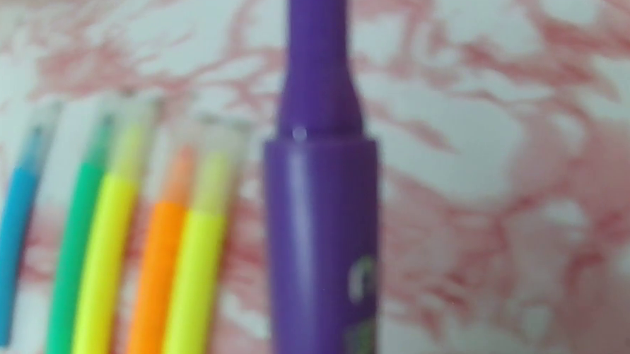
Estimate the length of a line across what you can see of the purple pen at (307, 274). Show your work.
True span ~ 1.4 cm
Opposite edges: (269, 274), (377, 274)
Span in the image = 377 - 269 = 108 px
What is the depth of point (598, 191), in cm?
16.1
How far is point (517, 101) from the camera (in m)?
0.174
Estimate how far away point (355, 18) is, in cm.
19.4
